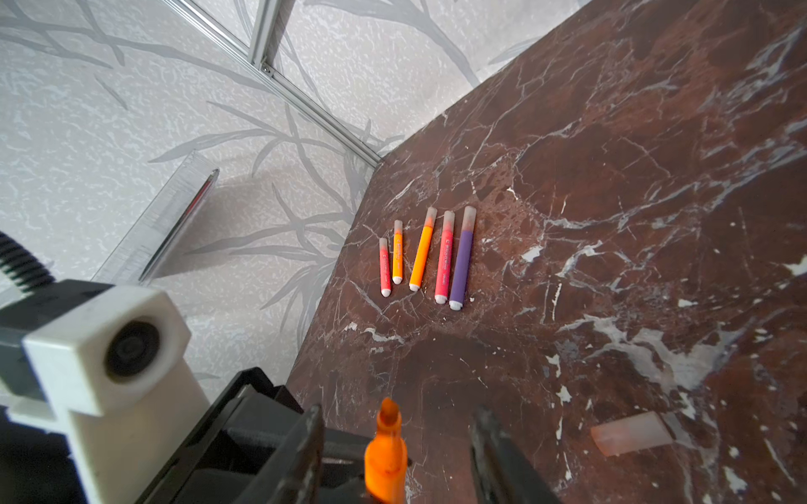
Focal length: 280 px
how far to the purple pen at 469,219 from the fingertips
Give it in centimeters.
30.9 centimetres

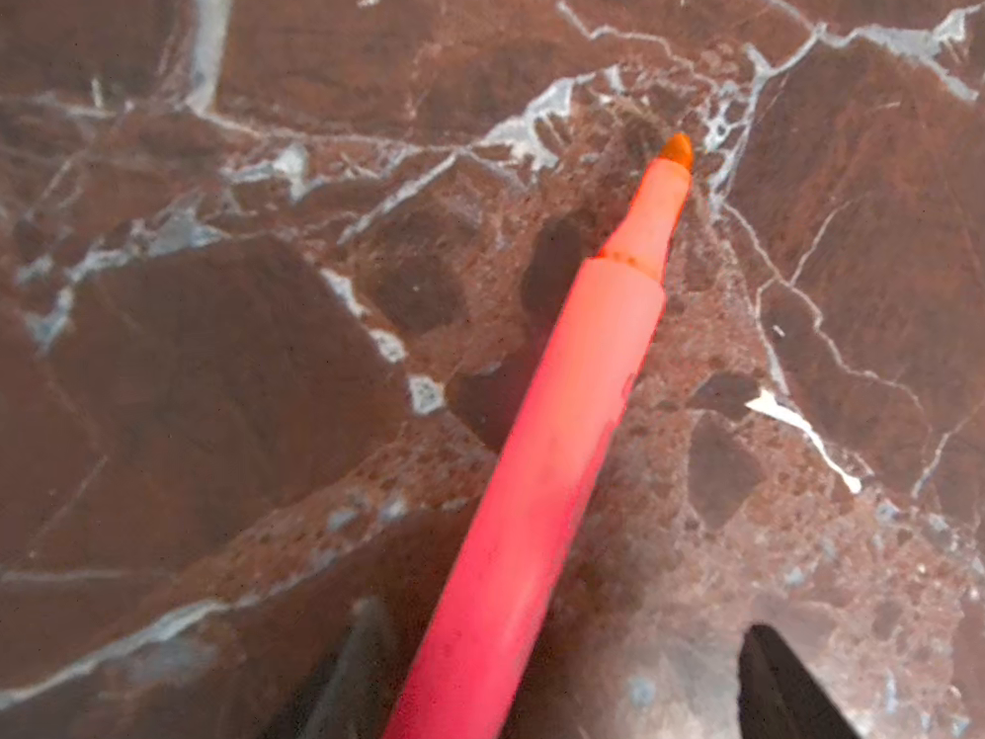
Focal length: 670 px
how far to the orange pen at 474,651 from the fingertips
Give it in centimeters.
1.2 centimetres

